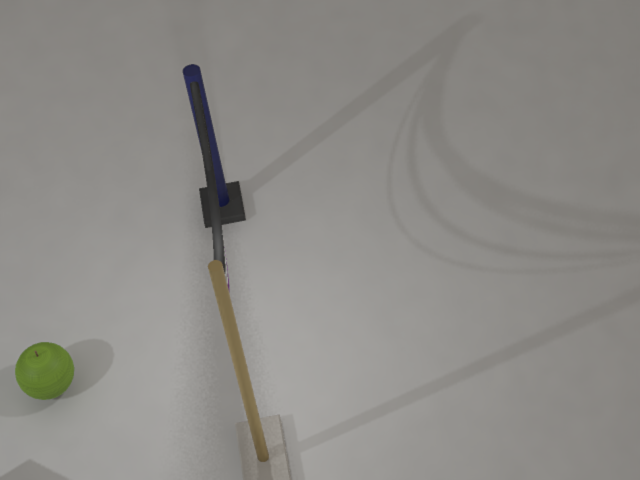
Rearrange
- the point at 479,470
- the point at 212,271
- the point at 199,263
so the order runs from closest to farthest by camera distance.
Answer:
1. the point at 212,271
2. the point at 479,470
3. the point at 199,263

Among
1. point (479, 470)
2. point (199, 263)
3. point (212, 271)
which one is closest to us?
point (212, 271)

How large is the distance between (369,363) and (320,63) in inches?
22.65

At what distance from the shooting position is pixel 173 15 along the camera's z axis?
2.029 m

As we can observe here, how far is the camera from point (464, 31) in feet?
6.362

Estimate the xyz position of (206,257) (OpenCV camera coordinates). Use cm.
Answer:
(-15.8, 2.4, 169.0)

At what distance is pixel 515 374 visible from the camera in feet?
5.001

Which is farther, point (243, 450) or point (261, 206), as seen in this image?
point (261, 206)

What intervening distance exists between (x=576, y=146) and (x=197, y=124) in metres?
0.573

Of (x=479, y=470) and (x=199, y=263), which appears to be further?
(x=199, y=263)

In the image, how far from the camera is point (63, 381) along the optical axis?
152.9cm

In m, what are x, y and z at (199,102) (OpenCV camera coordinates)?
(-0.153, -0.175, 1.538)

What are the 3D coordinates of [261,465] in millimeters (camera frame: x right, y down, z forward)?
(-70, 271, 1457)

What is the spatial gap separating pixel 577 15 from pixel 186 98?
63.8cm

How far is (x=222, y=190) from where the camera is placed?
1.704m

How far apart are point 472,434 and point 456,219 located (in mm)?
343

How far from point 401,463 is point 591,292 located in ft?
1.161

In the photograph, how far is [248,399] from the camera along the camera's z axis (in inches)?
53.18

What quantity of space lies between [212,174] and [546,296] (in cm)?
47.0

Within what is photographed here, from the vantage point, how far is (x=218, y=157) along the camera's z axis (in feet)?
5.441

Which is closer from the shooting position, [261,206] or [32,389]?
[32,389]

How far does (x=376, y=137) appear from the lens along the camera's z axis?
1808mm

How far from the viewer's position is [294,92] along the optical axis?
1.885m
